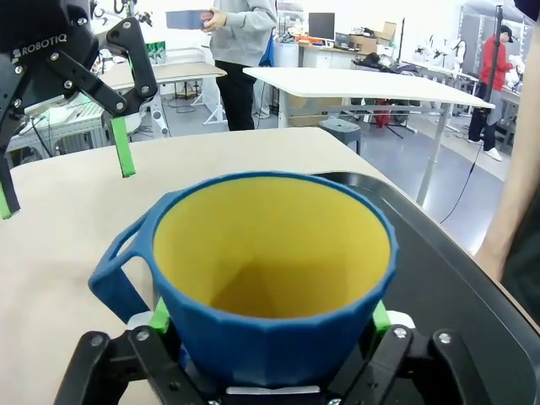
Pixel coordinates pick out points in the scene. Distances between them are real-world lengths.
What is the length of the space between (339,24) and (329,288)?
4335 millimetres

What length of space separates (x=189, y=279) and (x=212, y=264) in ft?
0.055

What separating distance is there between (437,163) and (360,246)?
294.6 centimetres

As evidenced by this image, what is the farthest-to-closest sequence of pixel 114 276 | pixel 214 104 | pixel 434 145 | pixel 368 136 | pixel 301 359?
pixel 214 104 > pixel 368 136 > pixel 434 145 > pixel 114 276 > pixel 301 359

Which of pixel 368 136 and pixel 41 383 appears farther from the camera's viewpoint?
pixel 368 136

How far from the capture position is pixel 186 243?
114mm

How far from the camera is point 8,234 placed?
0.848 ft

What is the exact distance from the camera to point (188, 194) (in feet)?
0.364

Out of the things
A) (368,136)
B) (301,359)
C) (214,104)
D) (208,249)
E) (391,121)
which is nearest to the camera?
(301,359)

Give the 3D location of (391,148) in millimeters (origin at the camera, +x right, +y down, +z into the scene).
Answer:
(1192, -604, 2800)

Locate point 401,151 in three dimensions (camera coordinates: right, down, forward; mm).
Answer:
(1286, -580, 2782)

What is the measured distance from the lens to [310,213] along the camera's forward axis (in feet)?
0.419

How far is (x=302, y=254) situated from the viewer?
13.7 centimetres

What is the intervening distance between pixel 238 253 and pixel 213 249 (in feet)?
0.044

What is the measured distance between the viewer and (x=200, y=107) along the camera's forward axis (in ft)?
12.228

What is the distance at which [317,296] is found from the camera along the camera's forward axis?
0.455ft

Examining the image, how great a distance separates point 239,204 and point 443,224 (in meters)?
1.994

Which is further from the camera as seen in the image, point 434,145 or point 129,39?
point 434,145

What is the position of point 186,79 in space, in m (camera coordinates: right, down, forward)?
(-0.365, -0.569, 1.213)

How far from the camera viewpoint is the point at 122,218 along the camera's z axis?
29.5 cm

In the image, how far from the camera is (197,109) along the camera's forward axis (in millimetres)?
3677

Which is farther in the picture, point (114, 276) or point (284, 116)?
point (284, 116)

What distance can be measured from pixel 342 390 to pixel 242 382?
0.101 m
